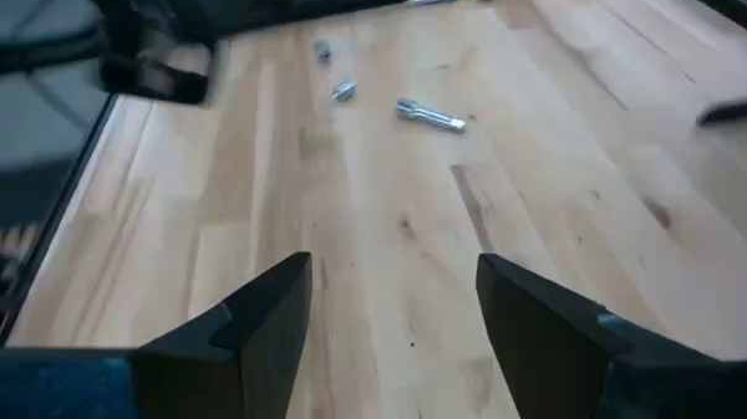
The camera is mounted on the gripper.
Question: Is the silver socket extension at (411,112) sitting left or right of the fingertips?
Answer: right

